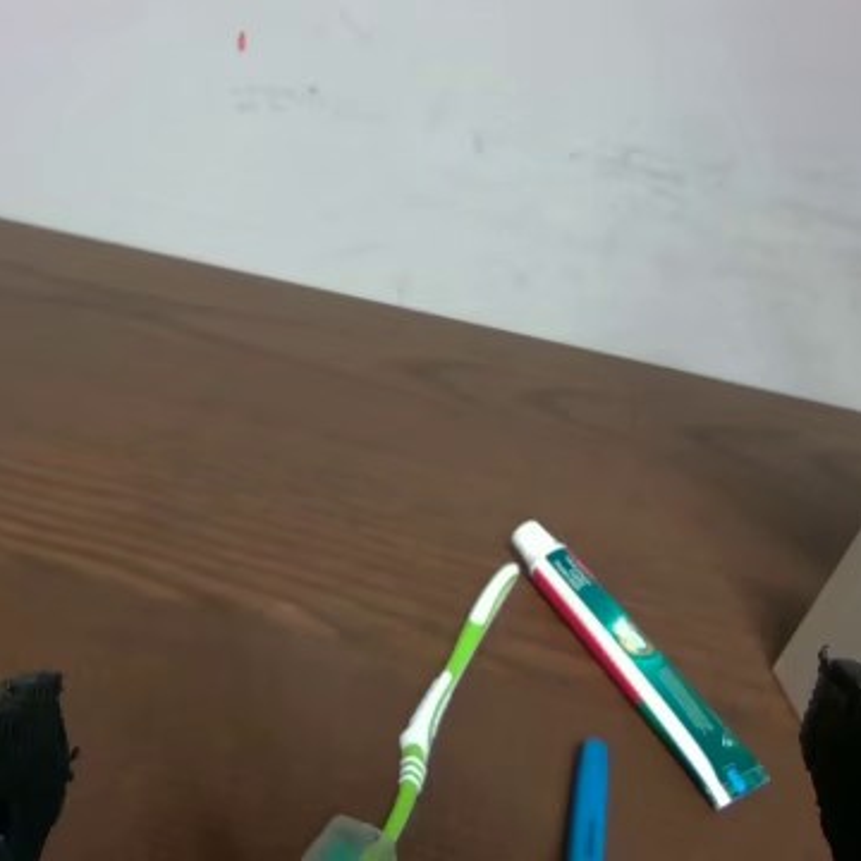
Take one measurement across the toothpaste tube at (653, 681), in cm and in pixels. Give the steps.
Actual size ≈ 14.4 cm
Endpoints: (526, 525), (746, 796)
Apparent size = √((746 − 526)² + (796 − 525)²) = 349 px
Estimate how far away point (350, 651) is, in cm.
31.6
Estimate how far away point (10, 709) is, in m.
0.084
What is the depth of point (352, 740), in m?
0.280
